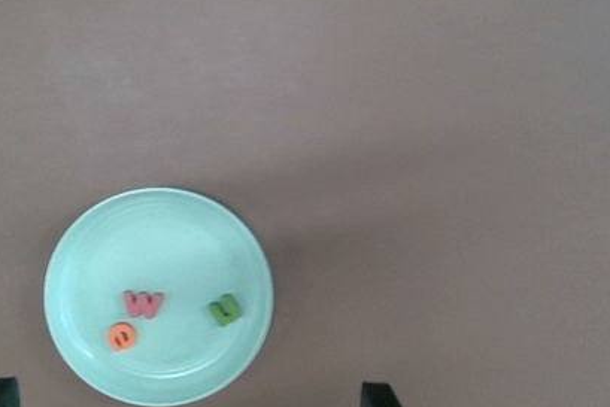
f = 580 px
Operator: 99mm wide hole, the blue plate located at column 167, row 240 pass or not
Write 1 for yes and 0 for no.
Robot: 0
